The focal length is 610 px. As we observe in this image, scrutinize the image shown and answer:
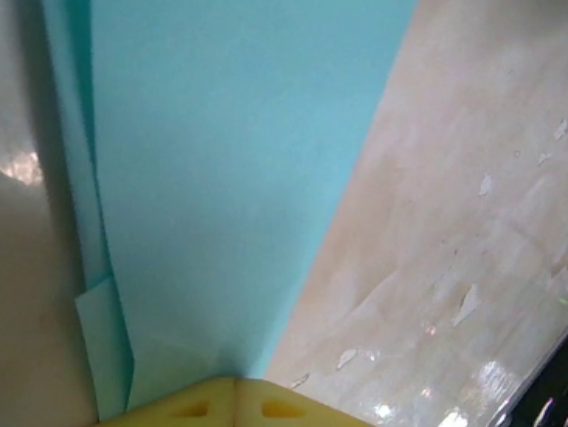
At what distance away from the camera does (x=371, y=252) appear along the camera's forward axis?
0.116 metres

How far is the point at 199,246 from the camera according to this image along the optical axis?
0.072 m

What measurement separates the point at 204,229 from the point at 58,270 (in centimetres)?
1.8

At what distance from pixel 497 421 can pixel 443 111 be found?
220 mm

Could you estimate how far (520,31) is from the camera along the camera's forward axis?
0.129m

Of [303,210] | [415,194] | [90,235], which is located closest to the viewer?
[90,235]

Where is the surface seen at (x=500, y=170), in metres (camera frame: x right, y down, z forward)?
(0.053, -0.011, 0.154)

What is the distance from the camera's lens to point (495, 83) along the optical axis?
0.130m

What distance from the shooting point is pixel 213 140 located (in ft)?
0.219

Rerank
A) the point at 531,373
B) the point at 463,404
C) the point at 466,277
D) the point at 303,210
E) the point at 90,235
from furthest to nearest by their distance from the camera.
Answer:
the point at 531,373 > the point at 463,404 > the point at 466,277 > the point at 303,210 > the point at 90,235

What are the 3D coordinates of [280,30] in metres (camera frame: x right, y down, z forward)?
(0.000, -0.020, 0.067)

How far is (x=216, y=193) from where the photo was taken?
71 mm

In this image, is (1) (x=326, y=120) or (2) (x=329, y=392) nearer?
(1) (x=326, y=120)

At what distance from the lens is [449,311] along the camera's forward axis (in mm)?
167

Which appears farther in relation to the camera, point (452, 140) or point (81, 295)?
point (452, 140)

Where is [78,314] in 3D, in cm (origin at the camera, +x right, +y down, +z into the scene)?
(-2.2, 1.1, 6.5)

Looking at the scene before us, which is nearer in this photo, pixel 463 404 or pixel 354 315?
pixel 354 315

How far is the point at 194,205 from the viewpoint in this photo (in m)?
0.069

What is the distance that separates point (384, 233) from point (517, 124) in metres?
0.056

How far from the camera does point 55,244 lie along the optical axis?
59mm

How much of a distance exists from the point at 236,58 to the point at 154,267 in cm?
2.5

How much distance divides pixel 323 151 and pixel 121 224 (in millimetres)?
32

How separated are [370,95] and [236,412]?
0.153ft
